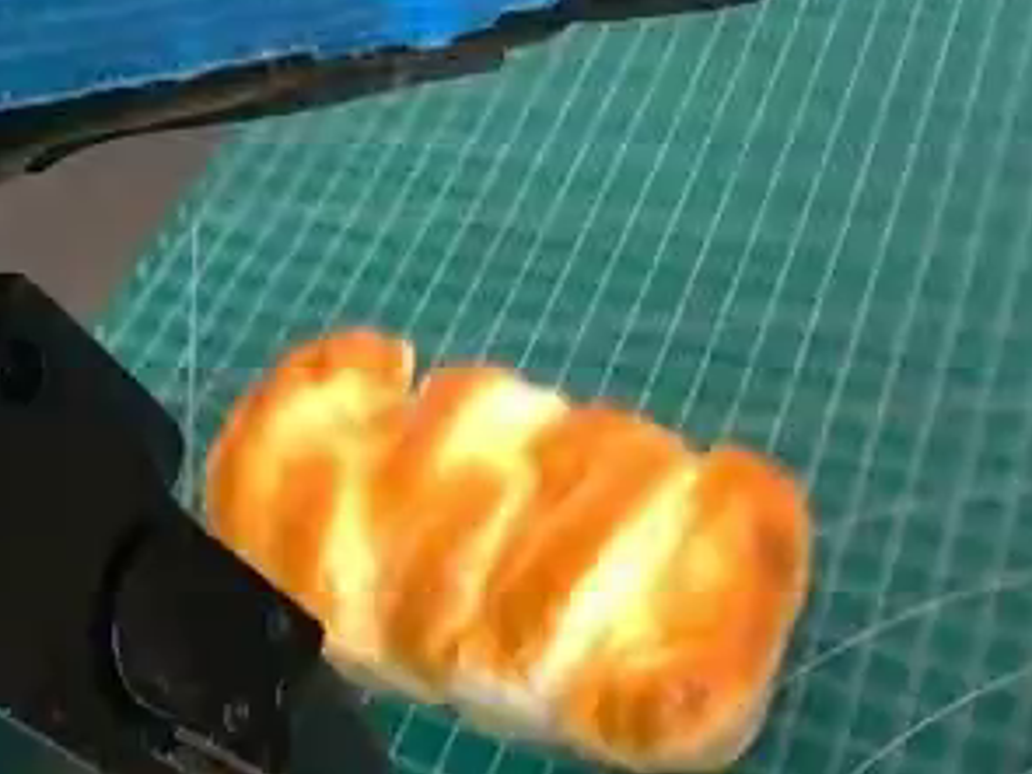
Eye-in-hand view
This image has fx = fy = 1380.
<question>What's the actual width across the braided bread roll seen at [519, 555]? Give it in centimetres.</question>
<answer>roughly 5.6 centimetres</answer>
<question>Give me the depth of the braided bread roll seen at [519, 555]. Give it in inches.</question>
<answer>roughly 8.8 inches</answer>
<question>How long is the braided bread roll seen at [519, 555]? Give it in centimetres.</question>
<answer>roughly 10.8 centimetres</answer>
